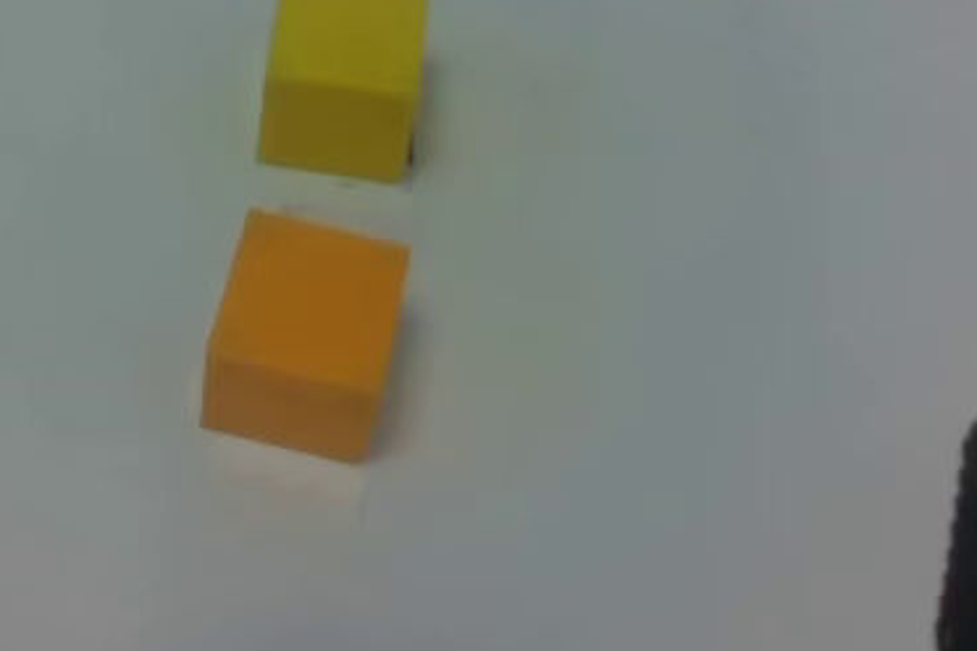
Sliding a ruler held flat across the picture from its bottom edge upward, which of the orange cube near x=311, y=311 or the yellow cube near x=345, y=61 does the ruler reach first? the orange cube
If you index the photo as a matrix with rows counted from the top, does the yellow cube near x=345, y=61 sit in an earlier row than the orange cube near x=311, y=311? yes
